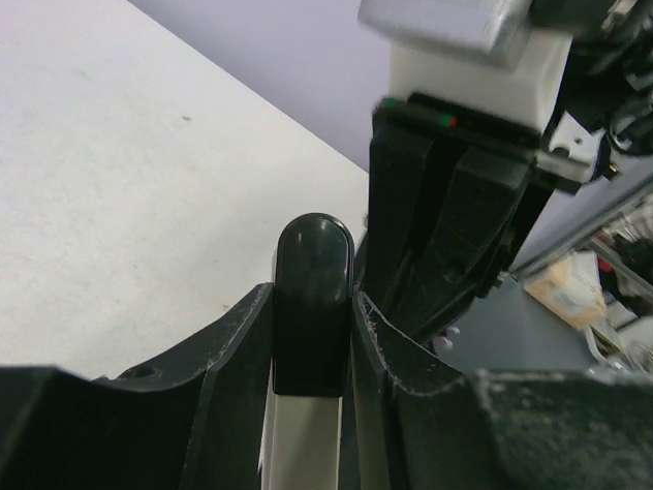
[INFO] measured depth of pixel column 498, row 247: 17.0 cm.
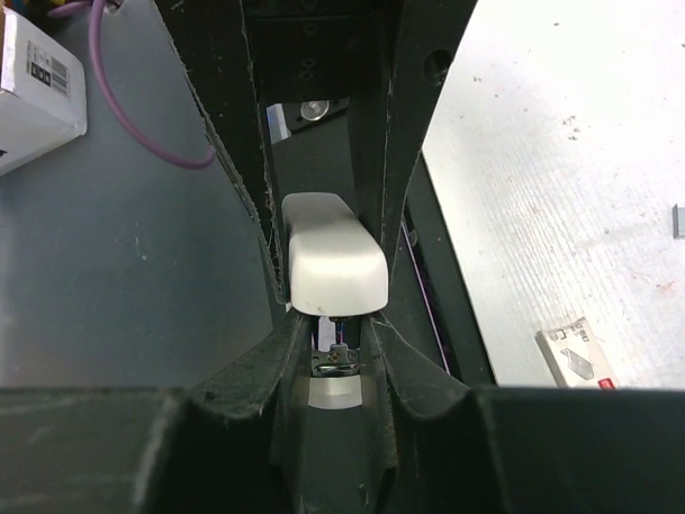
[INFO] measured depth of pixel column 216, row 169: 46.9 cm.
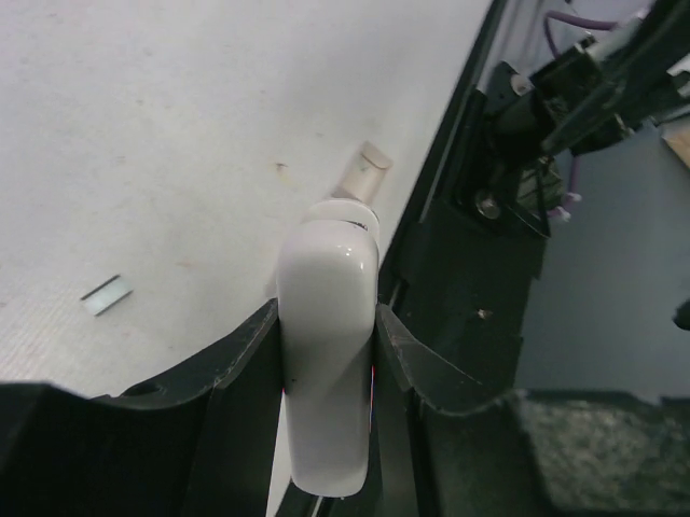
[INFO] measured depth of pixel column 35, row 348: 22.4 cm.
